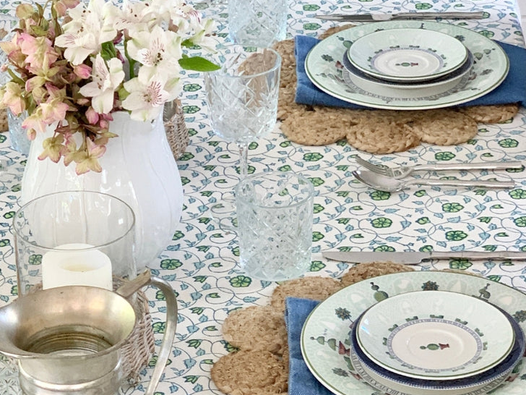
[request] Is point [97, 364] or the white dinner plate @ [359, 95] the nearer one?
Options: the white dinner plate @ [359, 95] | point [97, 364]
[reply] point [97, 364]
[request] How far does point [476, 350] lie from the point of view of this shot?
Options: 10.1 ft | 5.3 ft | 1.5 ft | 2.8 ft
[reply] 5.3 ft
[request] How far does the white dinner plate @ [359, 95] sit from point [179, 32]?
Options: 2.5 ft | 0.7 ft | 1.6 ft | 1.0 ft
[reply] 1.6 ft
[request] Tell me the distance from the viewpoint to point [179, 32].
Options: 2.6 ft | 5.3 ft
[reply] 5.3 ft
